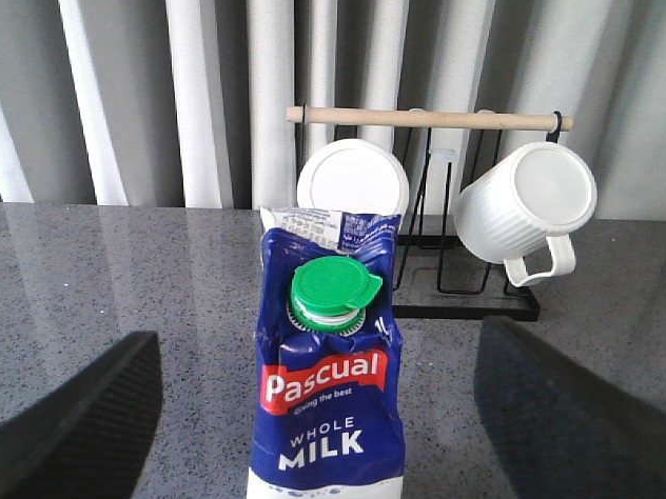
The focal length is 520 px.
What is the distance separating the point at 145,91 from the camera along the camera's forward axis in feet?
1.886

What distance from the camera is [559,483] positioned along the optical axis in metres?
0.080

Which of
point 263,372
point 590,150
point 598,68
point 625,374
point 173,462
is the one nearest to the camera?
point 263,372

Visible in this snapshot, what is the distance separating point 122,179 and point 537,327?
1.573 ft

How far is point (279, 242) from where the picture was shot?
0.698ft

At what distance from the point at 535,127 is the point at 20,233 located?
0.542m

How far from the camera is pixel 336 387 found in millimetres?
205

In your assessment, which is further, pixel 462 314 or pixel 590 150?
pixel 590 150

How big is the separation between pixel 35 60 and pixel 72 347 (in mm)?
333

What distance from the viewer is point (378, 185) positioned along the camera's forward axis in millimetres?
385

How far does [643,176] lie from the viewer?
2.113 feet

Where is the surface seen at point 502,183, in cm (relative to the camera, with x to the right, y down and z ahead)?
(13.0, -5.1, 39.6)

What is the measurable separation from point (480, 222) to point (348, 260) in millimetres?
255

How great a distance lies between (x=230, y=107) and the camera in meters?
0.580

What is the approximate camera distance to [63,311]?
46.8cm

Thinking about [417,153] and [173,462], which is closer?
[173,462]

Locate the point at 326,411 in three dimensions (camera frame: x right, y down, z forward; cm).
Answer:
(-0.3, 6.3, 20.7)

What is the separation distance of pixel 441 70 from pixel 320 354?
17.73 inches

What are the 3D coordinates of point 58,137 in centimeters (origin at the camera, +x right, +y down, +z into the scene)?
(-32.5, -13.3, 61.2)

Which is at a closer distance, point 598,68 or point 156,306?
point 156,306

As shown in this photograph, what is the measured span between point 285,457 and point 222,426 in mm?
183

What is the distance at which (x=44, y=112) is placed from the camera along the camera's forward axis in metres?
0.589

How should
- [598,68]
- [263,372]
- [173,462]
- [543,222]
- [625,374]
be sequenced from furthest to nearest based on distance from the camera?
[598,68] > [625,374] > [543,222] > [173,462] > [263,372]
